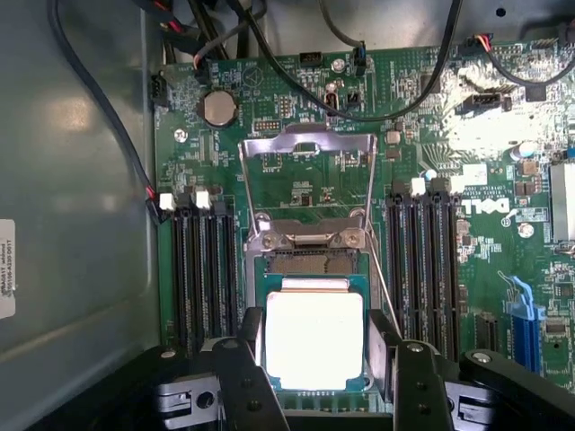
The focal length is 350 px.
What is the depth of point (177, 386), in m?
0.094
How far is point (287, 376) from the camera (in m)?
0.142
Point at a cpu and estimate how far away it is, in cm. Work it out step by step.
Location: (314, 345)
Edge pixels: (314, 289), (314, 390)
Size in the image = 390 - 289 = 101 px
True size ≈ 4.0 cm
Distance from the camera = focal length · true size / size in the image = 350 · 4.0 / 101 = 13.9 cm
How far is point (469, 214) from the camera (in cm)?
19.9
